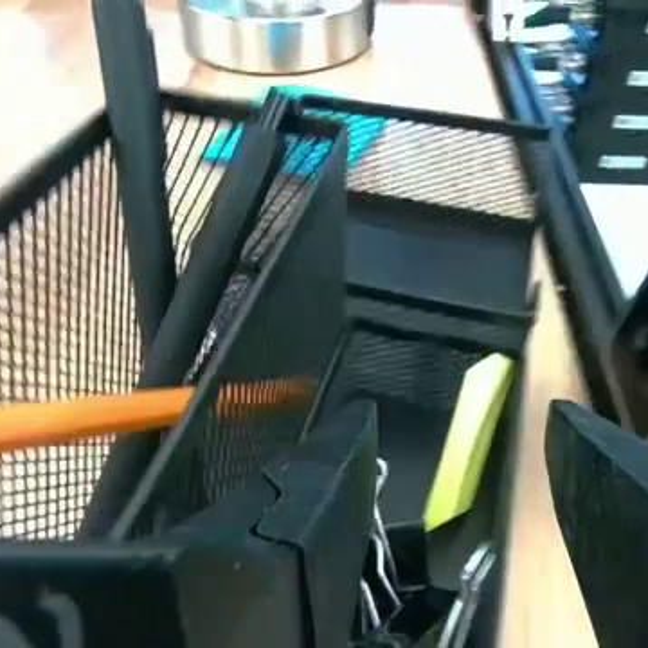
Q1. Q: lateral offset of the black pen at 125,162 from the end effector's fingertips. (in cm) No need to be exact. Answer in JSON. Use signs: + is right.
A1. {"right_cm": -7}

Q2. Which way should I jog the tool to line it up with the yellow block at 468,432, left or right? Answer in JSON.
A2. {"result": "right"}

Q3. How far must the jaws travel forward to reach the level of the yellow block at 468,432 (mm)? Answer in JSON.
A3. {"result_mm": 60}

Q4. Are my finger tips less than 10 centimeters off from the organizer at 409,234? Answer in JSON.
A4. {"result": false}

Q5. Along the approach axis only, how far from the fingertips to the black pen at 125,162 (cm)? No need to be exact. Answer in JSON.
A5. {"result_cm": 3}

